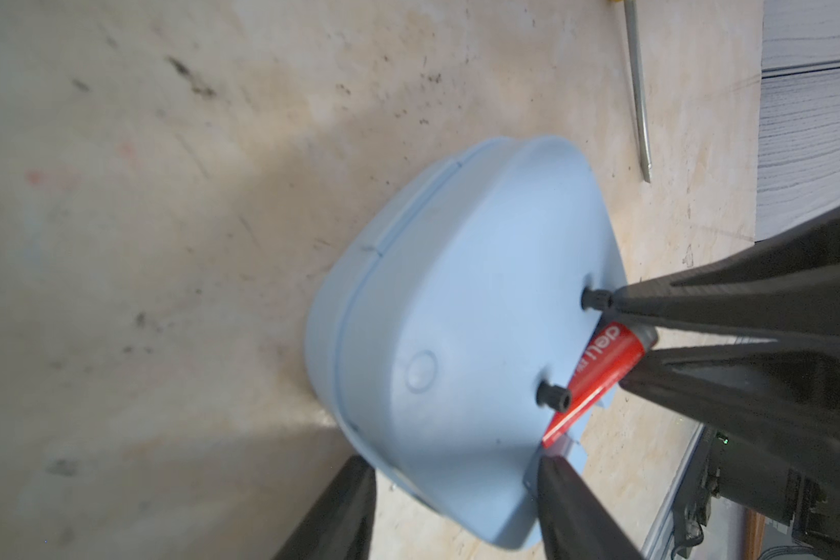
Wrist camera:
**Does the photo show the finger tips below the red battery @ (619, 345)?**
Yes.

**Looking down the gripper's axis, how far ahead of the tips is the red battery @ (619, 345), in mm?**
18 millimeters.

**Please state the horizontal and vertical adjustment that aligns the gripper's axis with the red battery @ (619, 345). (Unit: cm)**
The gripper should go 5.0 centimeters right and 2.5 centimeters up.

